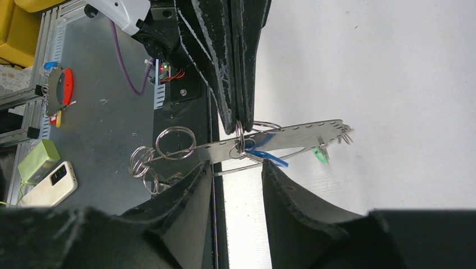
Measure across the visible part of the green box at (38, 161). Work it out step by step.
Physical size ≈ 6.9 cm
Opposite edges: (29, 153), (49, 171)
Size in the image = √((49 - 29)² + (171 - 153)²) = 27 px
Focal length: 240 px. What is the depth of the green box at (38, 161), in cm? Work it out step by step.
Distance from the camera = focal length · physical size / size in the image = 240 · 6.9 / 27 = 61.3 cm
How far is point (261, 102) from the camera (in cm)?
44.6
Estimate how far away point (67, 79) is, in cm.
64.9
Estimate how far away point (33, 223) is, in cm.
3.2
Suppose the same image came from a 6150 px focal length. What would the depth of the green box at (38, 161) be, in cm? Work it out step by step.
Distance from the camera = focal length · physical size / size in the image = 6150 · 6.9 / 27 = 1571.7 cm
